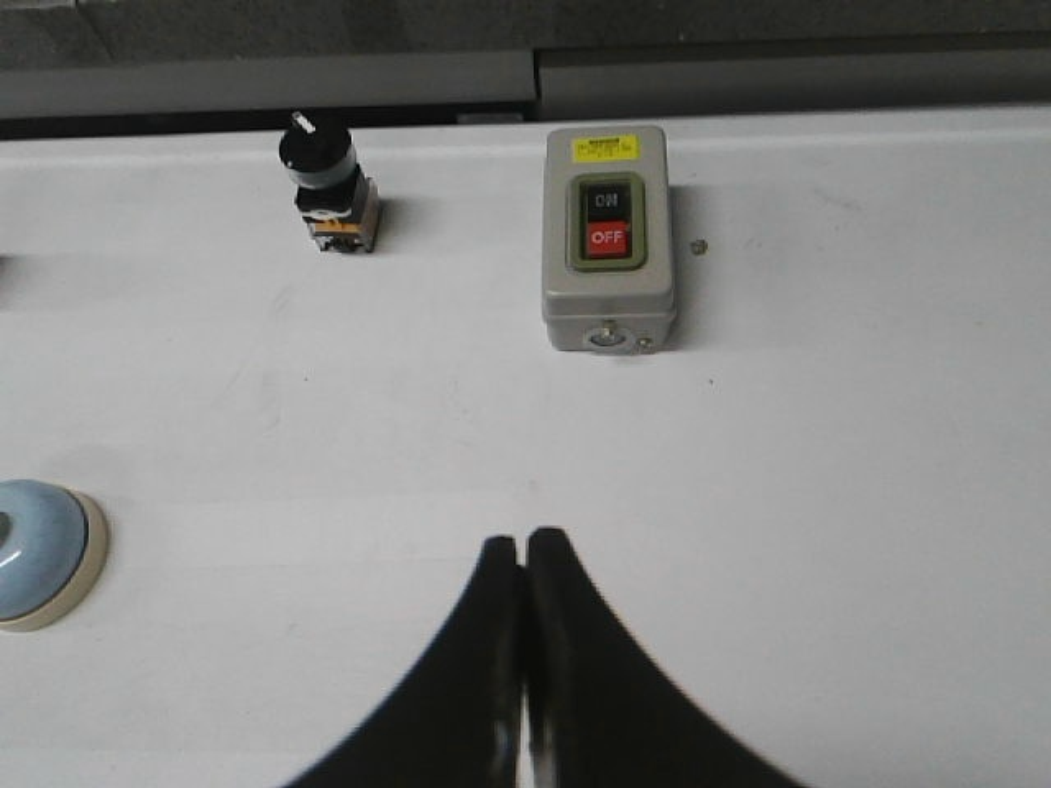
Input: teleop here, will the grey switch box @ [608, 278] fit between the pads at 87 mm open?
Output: yes
